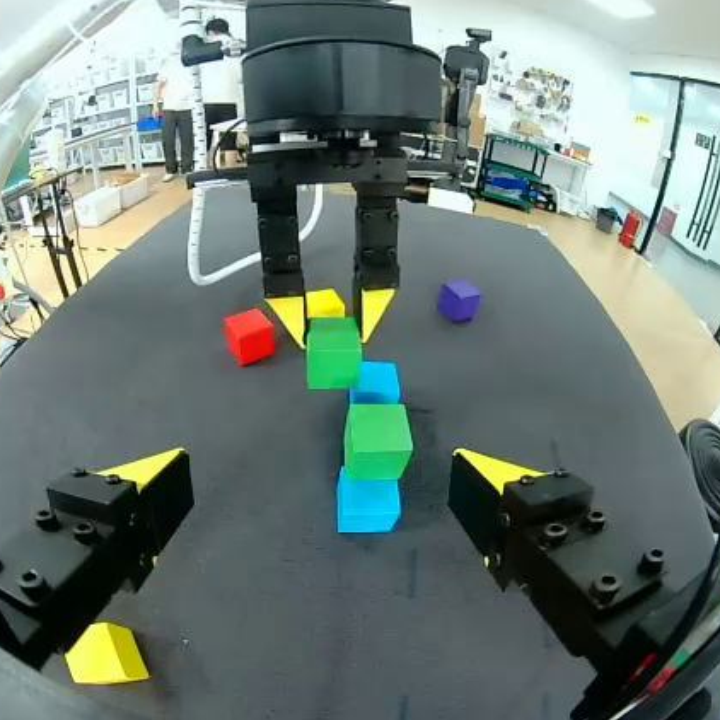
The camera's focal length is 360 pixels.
camera-nearest of the red cube located at <251, 340> and the purple cube located at <461, 297>: The red cube.
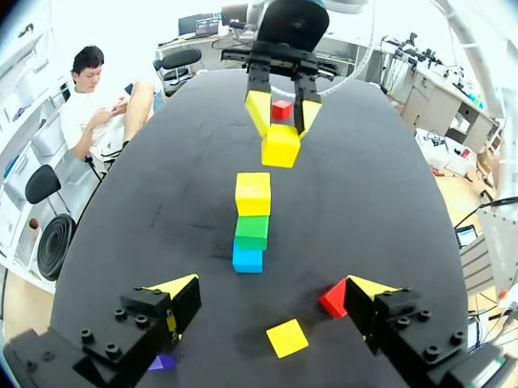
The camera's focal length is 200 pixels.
camera-nearest of the red cube located at <282, 108> and the blue cube located at <246, 258>: The blue cube.
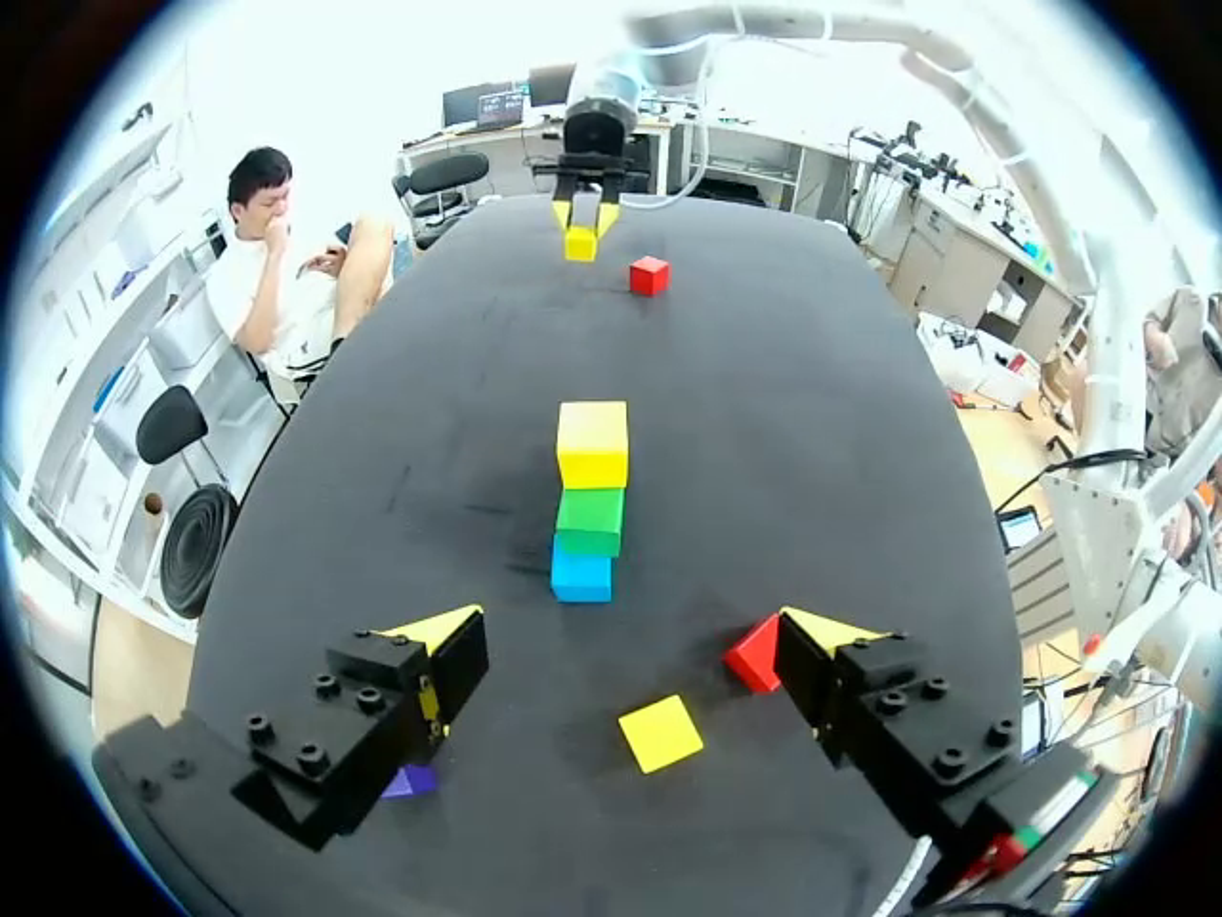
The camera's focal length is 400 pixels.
camera-nearest of the red cube located at <652, 272> and the yellow cube located at <659, 730>: The yellow cube.
